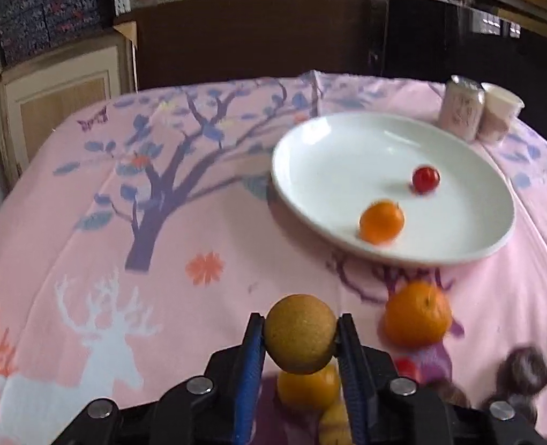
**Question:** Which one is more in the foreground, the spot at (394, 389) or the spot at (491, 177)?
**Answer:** spot at (394, 389)

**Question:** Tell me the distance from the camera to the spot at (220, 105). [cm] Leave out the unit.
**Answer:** 49.7

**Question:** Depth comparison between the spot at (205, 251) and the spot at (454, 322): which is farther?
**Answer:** spot at (205, 251)

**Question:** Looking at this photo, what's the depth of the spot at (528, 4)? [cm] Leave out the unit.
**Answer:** 88.7

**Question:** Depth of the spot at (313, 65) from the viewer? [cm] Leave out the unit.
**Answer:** 108.6

